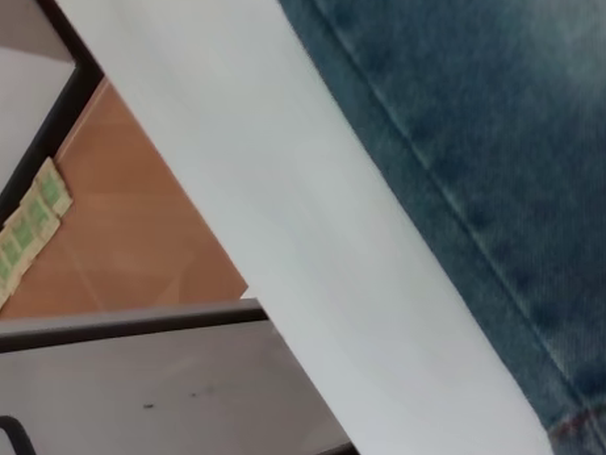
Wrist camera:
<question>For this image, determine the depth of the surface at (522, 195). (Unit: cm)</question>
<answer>The camera sees the surface at (522, 195) at a depth of 23.7cm.</answer>
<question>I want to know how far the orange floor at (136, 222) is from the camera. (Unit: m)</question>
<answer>From where the picture was taken, the orange floor at (136, 222) is about 1.340m away.</answer>
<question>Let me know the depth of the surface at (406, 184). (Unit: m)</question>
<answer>Along the camera's viewing axis, the surface at (406, 184) is 0.258m out.</answer>
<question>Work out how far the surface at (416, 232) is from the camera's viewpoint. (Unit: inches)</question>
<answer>The z-distance from the camera to the surface at (416, 232) is 10.2in.</answer>
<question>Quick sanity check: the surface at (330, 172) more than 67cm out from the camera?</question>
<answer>no</answer>
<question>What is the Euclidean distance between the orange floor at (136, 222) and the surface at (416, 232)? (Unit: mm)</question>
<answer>The actual distance between the orange floor at (136, 222) and the surface at (416, 232) is close to 1126mm.</answer>
